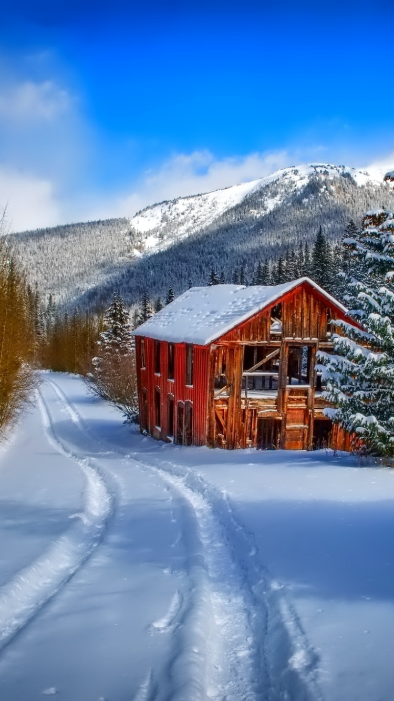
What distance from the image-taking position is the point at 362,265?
14906mm

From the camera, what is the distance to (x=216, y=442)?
20.6m

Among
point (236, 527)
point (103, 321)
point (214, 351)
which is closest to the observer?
point (236, 527)

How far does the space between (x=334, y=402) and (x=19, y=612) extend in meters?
10.6

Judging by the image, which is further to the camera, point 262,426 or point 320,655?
point 262,426

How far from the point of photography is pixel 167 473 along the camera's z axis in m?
15.2

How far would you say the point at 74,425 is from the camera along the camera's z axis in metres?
31.0

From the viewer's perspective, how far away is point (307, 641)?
201 inches

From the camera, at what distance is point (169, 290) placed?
221ft

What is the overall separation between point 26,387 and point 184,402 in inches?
398

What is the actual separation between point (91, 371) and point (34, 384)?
92.7ft

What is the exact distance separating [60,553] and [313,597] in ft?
13.6

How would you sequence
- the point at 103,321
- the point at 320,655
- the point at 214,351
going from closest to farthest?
the point at 320,655 < the point at 214,351 < the point at 103,321

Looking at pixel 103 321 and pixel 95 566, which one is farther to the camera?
pixel 103 321

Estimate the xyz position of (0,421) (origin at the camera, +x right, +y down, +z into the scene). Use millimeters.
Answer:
(-9642, 3489, 24219)

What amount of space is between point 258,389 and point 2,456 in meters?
12.9

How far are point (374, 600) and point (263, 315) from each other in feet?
52.0

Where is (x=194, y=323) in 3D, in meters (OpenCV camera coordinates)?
(-0.13, -1.23, 22.97)

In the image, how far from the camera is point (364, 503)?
971 cm

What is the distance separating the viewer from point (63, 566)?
25.0ft

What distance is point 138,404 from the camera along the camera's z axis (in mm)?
29219

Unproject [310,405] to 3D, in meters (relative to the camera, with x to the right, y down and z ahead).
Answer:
(5.11, 2.48, 22.30)

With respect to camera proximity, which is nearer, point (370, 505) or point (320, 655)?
point (320, 655)
